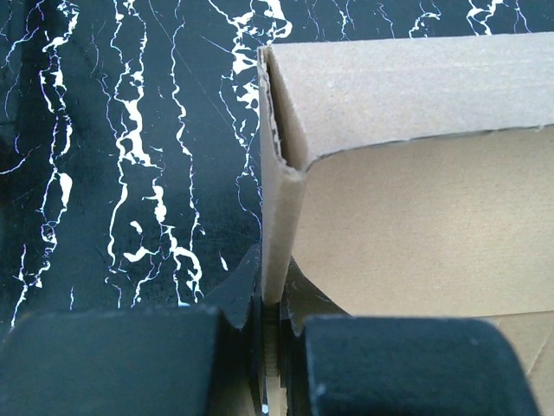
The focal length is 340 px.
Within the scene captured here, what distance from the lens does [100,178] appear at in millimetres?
252

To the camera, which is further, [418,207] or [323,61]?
[418,207]

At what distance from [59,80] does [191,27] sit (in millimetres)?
121

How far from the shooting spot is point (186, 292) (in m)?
0.228

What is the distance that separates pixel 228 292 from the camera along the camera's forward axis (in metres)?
0.088

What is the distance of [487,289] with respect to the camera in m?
0.186

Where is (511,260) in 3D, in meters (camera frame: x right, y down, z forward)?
(0.122, 0.026, 0.175)

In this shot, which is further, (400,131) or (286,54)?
(286,54)

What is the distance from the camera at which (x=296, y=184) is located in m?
0.062

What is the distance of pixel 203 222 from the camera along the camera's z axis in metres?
0.244

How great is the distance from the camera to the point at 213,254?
0.237 meters

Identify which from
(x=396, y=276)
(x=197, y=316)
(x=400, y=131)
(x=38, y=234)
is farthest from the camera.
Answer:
(x=38, y=234)

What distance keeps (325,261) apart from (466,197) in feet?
0.229

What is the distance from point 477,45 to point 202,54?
0.801 ft

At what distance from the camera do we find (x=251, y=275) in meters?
0.096

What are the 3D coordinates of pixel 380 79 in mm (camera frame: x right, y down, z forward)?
(26, -33, 84)

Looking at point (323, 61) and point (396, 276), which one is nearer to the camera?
point (323, 61)

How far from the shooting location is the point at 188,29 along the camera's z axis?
11.78 inches

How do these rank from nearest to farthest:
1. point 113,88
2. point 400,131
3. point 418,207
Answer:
1. point 400,131
2. point 418,207
3. point 113,88

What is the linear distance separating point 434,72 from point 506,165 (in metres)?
0.077

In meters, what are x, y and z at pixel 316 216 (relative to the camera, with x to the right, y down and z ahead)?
(0.017, 0.002, 0.147)

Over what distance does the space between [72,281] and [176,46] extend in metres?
0.209

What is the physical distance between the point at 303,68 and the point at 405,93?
0.026 metres
